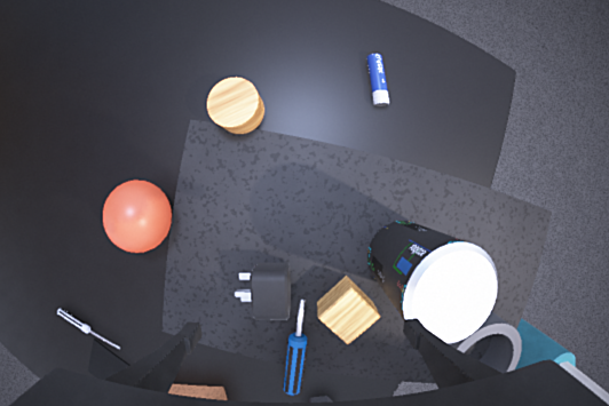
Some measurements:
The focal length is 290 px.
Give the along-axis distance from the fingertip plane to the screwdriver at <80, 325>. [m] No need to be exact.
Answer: 0.15
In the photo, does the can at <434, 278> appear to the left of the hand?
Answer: nope
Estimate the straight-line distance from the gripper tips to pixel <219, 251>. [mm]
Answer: 173
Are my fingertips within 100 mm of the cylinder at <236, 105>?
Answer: nope
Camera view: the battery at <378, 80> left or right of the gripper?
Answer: right
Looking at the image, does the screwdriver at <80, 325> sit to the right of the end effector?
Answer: nope
